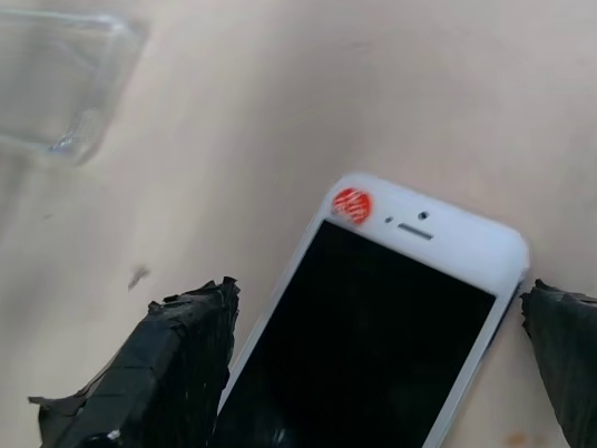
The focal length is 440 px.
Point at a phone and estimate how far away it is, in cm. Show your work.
Location: (442, 262)
Opposite edges: (253, 329), (449, 426)
Size in pixels = √((449 − 253)² + (426 − 329)²) = 219 px
Actual size ≈ 6.1 cm
Distance = focal length × actual size ÷ size in pixels = 440 × 6.1 ÷ 219 = 12.3 cm
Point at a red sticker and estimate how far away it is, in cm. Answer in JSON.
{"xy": [353, 203], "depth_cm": 13.0}
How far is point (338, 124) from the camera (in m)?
0.140
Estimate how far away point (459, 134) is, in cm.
12.5
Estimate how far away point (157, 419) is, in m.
0.061
